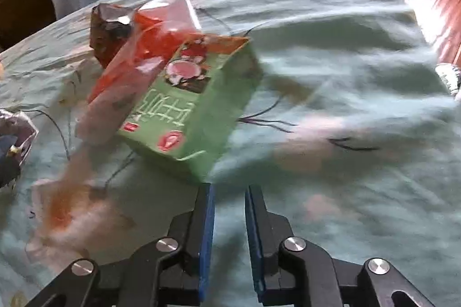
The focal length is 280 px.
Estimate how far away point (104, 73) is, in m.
0.181
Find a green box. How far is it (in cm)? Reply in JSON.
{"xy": [181, 125], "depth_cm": 13.3}
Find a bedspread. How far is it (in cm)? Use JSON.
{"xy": [346, 60], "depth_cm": 16.5}
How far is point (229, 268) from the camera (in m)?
0.119
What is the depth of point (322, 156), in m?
0.133
